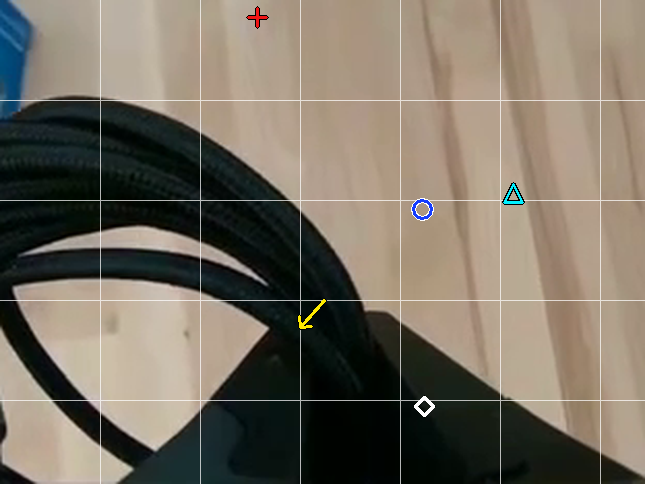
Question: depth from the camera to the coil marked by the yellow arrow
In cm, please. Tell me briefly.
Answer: It's roughly 9.1 cm from the lens.

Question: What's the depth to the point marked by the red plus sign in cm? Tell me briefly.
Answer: I'd say 47.5 cm.

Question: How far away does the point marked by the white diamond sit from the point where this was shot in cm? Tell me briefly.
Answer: Close to 7.1 cm.

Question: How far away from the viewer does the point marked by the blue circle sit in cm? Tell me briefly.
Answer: Looks like 45.3 cm.

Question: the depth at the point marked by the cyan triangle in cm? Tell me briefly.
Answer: Estimated at 45.3 cm.

